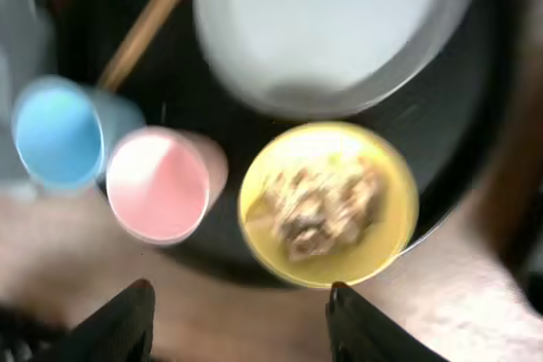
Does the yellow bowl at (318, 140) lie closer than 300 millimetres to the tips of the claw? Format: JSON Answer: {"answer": true}
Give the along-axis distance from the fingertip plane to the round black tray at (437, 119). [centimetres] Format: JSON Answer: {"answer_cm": 17.9}
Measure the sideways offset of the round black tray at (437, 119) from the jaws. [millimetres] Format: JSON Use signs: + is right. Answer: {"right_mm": 152}
